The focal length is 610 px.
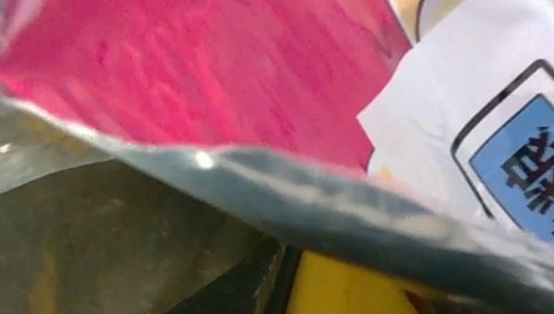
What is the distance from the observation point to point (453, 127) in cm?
7.2

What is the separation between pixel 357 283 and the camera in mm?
95

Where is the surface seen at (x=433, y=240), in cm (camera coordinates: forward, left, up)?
(6.6, -1.7, -0.9)

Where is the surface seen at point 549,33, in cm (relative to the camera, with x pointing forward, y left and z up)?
(6.9, -3.3, 1.5)

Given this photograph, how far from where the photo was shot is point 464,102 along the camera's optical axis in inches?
2.82

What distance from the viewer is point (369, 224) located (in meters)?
0.066

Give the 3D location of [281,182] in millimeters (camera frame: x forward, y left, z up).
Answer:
(65, -1, -3)

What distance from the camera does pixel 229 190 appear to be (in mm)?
65

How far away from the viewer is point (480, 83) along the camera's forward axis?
7.1cm

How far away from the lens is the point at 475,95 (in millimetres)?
71

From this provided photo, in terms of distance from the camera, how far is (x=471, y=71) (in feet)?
0.234

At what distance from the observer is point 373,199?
0.217ft
